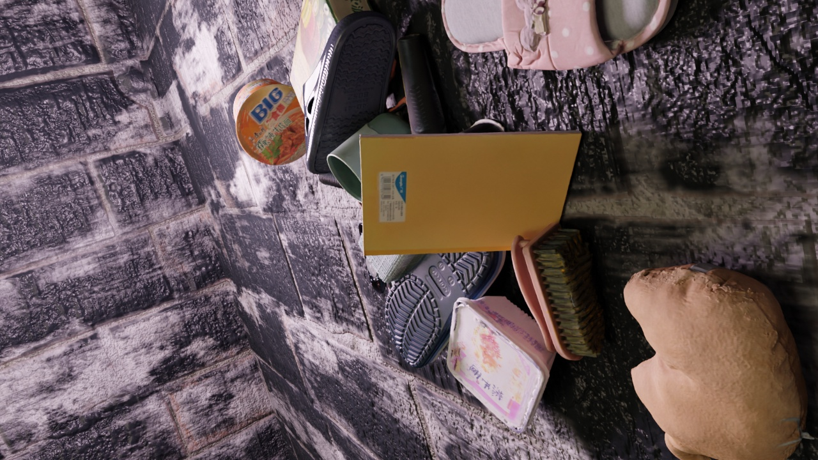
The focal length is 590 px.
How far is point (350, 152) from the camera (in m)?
0.758
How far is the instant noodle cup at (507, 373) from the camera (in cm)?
72.2
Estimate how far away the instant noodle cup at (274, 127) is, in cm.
109.3
